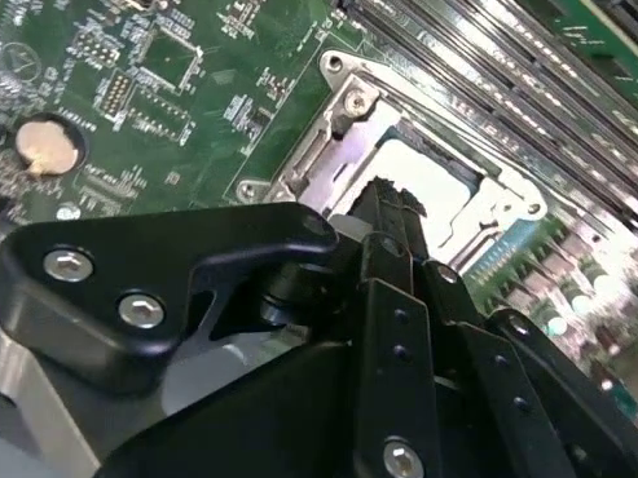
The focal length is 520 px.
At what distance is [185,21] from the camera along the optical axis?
0.542 ft

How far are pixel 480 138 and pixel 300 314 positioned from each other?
106 millimetres

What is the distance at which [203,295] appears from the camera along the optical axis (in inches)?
3.70

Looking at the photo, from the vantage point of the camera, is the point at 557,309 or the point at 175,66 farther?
the point at 557,309

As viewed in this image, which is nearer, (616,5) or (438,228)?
(616,5)

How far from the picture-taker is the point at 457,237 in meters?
0.195

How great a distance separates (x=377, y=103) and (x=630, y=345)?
0.547ft

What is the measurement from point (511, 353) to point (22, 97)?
0.175 meters

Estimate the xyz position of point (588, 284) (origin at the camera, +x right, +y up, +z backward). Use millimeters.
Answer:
(114, -19, -210)

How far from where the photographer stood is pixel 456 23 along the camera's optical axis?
0.160 metres

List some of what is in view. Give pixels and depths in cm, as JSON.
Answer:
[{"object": "cpu cover", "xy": [326, 146], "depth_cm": 17.8}]

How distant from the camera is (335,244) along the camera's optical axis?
4.39 inches

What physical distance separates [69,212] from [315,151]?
0.319 feet

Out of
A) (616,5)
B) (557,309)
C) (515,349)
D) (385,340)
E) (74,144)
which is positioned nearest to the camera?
(385,340)

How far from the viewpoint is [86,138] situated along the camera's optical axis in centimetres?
18.6

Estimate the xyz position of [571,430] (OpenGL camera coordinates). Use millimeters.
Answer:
(47, -36, -93)

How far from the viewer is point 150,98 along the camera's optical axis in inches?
7.01

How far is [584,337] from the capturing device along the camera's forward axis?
0.226 m
